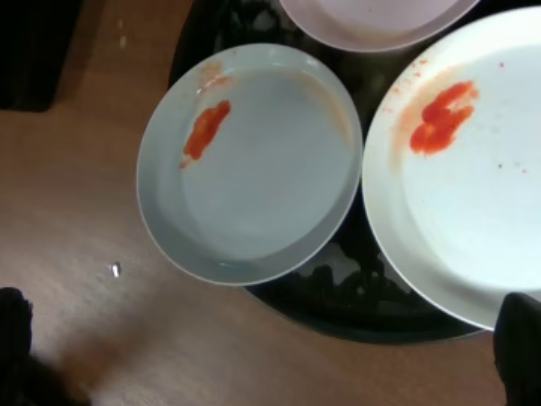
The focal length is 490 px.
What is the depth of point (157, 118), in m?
0.413
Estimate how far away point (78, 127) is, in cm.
52.8
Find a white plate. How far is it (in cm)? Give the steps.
Pixel: (245, 206)
Edges: (163, 250), (335, 78)
Size in the image = sqrt((335 - 163)^2 + (250 - 78)^2) = 243 px
Physical size ≈ 18.9 cm
Depth = focal length * physical size / size in the image = 490 * 18.9 / 243 = 38.1 cm
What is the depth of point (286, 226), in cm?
36.3
